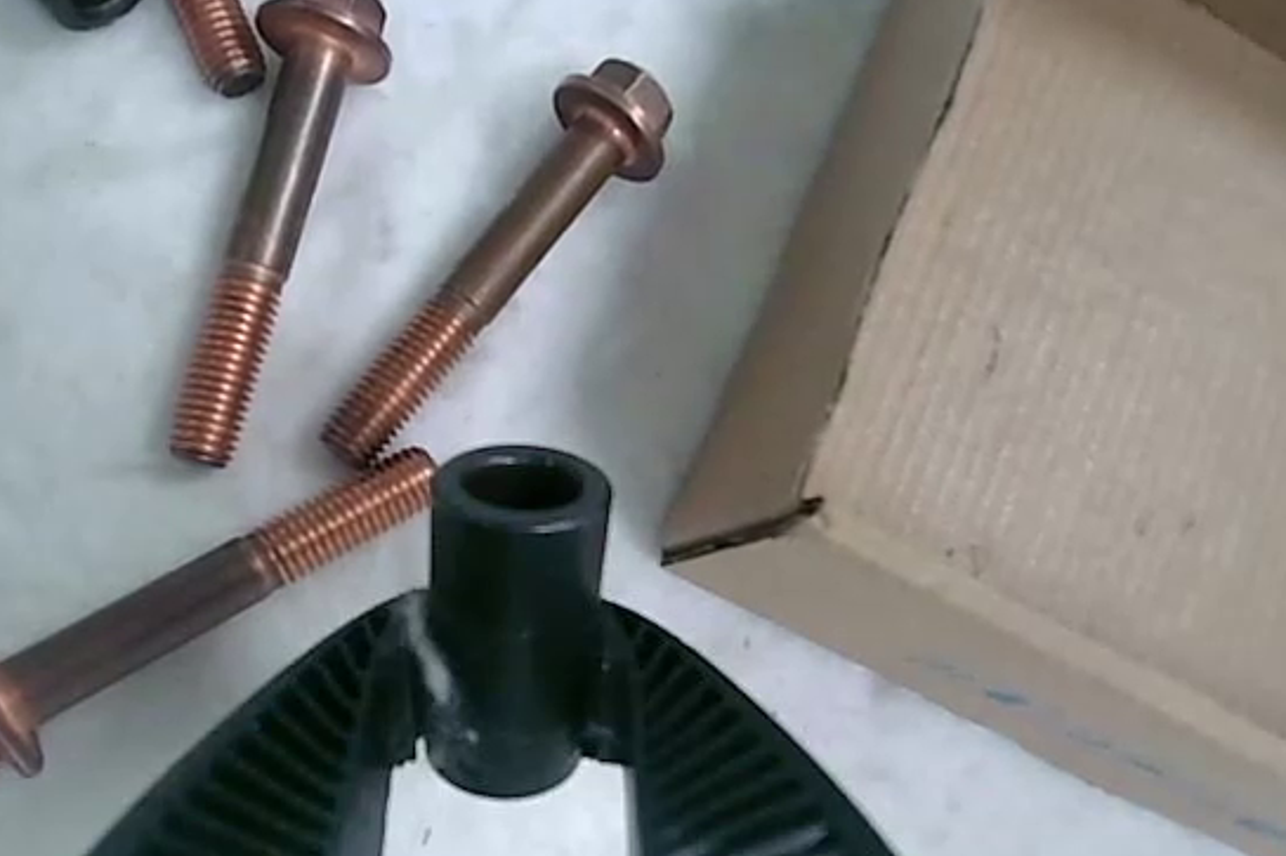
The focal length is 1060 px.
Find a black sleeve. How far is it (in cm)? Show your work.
Location: (515, 602)
Opposite edges: (500, 798), (523, 447)
Apparent span = √((523 − 500)² + (798 − 447)²) = 352 px
True span ≈ 4.3 cm
Depth = focal length × true span ÷ apparent span = 1060 × 4.3 ÷ 352 = 12.9 cm
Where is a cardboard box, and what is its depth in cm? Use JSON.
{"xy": [1065, 331], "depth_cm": 21.5}
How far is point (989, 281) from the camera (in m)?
0.213
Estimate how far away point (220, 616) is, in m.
0.166
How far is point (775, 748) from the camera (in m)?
0.108
